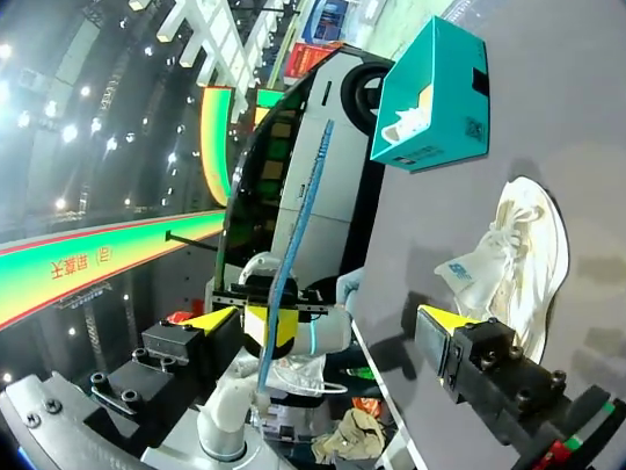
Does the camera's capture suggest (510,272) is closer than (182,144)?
Yes

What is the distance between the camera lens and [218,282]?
9.116ft

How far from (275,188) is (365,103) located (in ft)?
4.786

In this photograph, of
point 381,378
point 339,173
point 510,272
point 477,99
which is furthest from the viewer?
point 339,173

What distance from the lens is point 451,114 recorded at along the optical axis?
1.127ft

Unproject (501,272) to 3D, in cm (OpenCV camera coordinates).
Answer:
(19.6, 4.2, 20.1)

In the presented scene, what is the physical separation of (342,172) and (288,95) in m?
1.124

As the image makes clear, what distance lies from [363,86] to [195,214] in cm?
526.4

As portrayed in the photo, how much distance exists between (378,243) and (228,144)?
6.003 meters

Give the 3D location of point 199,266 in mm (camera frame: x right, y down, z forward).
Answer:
(-2994, 845, 6007)

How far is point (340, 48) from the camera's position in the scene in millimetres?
2464

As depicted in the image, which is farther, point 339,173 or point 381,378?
point 339,173

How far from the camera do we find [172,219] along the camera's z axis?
5.946 meters

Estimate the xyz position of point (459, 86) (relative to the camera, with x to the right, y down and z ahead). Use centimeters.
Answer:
(26.9, -27.5, 33.6)

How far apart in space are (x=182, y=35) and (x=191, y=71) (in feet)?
3.989

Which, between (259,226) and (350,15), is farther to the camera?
(350,15)

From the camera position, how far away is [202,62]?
5177 millimetres

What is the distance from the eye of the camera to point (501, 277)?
0.652 ft

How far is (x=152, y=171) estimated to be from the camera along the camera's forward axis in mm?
5094

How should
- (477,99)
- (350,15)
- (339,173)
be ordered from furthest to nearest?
1. (350,15)
2. (339,173)
3. (477,99)

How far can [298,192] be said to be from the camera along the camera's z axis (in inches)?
102.55

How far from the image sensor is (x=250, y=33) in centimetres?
530.5

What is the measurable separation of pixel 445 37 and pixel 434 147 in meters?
0.247
